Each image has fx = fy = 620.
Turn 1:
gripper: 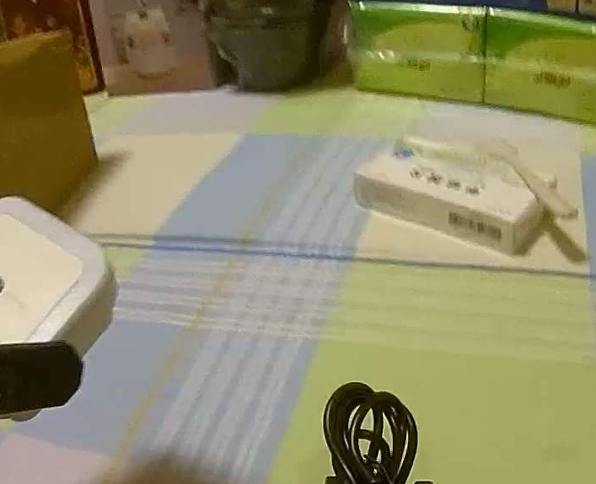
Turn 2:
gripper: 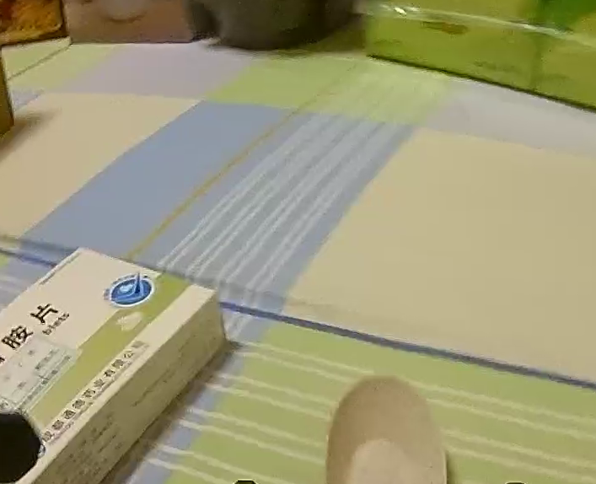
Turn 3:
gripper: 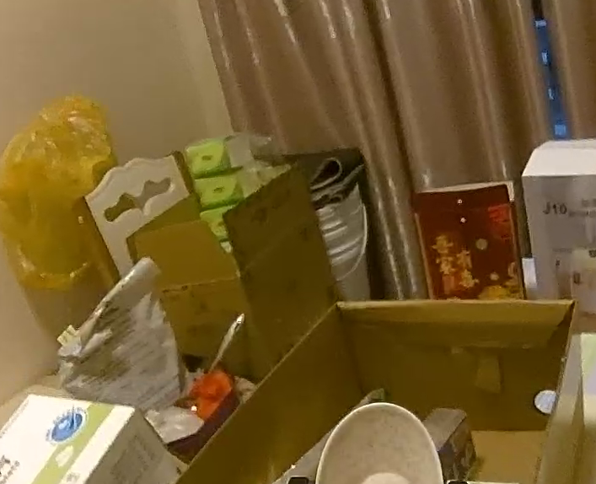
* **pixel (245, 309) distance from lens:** 1267 mm
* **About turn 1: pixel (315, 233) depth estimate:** 421 mm
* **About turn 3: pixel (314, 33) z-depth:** 1785 mm
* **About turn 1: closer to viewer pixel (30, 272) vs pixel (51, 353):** pixel (51, 353)
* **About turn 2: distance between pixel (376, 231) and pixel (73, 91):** 298 mm
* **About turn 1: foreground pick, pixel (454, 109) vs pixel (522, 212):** pixel (522, 212)
